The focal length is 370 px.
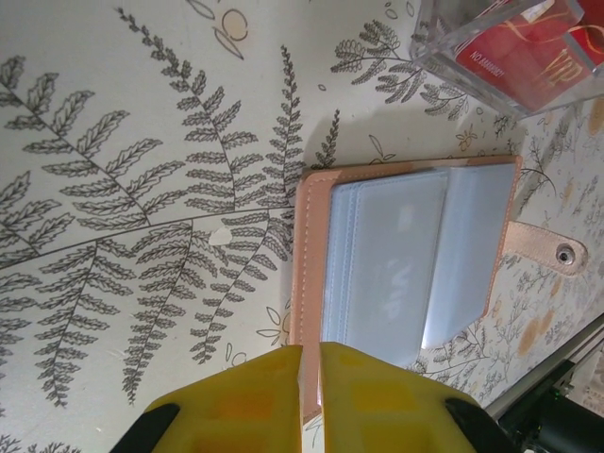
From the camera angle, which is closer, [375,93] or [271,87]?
[271,87]

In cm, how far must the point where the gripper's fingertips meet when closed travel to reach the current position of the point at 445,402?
3.9

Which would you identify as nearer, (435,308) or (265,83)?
(265,83)

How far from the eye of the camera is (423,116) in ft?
0.505

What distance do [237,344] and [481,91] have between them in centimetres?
15.4

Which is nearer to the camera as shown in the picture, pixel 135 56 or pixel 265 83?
pixel 135 56

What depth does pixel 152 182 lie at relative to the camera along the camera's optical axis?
94 mm

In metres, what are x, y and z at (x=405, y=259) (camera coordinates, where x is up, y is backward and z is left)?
(-0.013, -0.155, -0.042)

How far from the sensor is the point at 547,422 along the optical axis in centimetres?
39.1

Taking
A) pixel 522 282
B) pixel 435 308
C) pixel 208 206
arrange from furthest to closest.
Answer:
pixel 522 282 → pixel 435 308 → pixel 208 206

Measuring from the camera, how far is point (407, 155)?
154 millimetres

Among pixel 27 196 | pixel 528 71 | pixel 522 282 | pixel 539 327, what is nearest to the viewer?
pixel 27 196

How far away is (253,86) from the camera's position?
0.103 meters

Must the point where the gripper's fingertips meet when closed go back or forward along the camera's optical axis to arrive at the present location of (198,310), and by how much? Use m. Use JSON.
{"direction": "forward", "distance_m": 0.019}

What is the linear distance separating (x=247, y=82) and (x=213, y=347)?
0.273 ft

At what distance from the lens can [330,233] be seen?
5.02 inches

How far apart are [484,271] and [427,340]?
0.055 m

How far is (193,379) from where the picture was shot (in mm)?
119

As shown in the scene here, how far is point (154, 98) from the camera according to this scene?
0.291ft

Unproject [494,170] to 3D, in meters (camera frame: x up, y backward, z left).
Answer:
(0.028, -0.183, -0.095)

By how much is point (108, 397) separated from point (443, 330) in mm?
157

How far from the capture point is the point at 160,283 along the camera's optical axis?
0.338ft

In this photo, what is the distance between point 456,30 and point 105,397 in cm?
17.0

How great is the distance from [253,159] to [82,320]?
6.3 cm

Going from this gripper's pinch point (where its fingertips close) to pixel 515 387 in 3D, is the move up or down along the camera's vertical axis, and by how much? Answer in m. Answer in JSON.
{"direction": "down", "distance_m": 0.126}

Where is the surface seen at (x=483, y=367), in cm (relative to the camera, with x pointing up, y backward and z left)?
(-11.1, -28.7, -14.0)

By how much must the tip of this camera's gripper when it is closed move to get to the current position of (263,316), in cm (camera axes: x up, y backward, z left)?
(0.3, -3.6, 1.6)
